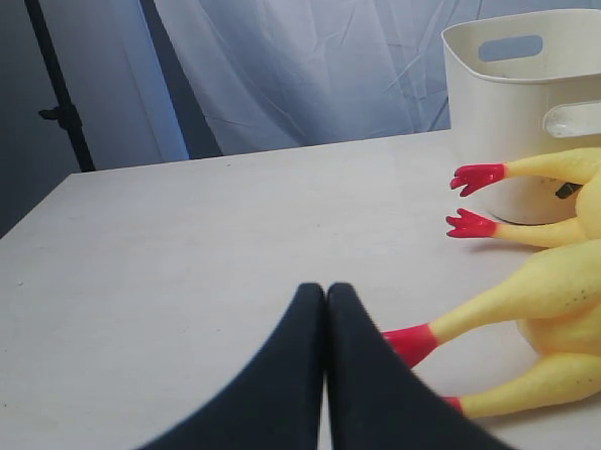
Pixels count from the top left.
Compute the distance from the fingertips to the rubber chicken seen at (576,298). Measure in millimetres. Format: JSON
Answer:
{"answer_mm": 212}
